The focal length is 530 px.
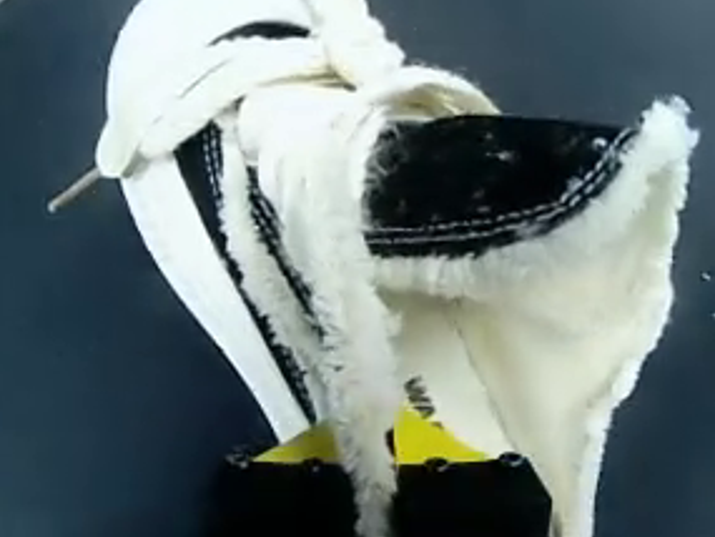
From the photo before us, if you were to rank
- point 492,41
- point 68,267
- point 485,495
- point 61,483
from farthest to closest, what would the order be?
1. point 492,41
2. point 68,267
3. point 61,483
4. point 485,495

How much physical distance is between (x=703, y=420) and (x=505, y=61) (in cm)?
23.4

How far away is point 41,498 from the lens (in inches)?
9.15

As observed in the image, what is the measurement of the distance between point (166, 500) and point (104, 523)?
0.135 feet

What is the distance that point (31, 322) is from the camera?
257 millimetres

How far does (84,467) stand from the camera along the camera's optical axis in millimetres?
237

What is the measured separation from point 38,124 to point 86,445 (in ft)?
0.660

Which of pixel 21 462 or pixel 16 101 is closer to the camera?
pixel 21 462

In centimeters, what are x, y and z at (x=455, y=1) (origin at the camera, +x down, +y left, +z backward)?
(-16.9, -6.1, -30.1)

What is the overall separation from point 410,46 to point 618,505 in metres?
0.279

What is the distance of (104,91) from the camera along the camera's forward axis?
0.293 metres

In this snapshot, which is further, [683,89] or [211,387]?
[683,89]

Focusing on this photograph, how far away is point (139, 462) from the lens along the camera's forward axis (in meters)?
0.238

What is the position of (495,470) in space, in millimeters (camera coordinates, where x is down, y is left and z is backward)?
(36, -24, -87)

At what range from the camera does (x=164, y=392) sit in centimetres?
24.6

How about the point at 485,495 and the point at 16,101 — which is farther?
the point at 16,101

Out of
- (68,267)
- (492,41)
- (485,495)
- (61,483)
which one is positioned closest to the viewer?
(485,495)

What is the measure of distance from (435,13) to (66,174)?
0.246 meters

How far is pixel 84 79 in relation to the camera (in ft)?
0.975

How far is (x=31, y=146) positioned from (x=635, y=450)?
1.276ft

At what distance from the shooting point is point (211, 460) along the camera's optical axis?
23.8 cm

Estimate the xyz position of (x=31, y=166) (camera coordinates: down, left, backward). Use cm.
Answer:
(-5.8, 20.5, -28.2)

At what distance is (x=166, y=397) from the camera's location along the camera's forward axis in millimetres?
246
